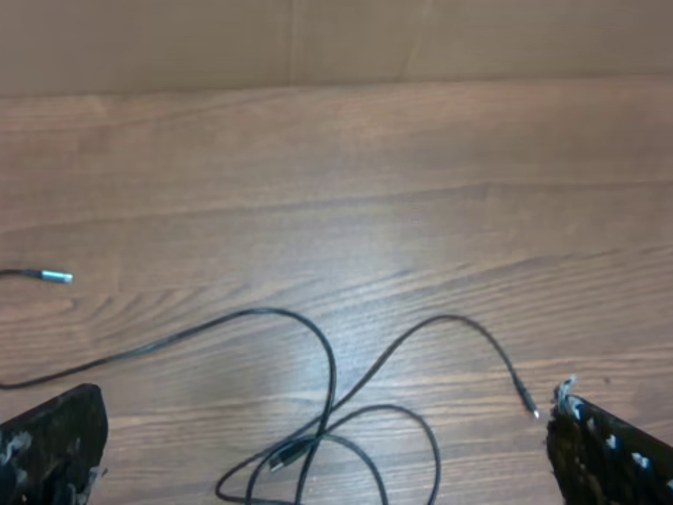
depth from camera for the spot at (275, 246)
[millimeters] About 518 mm
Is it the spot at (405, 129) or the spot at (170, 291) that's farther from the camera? The spot at (405, 129)
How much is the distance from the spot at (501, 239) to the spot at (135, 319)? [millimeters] About 425 mm
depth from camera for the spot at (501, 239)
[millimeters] About 549 mm
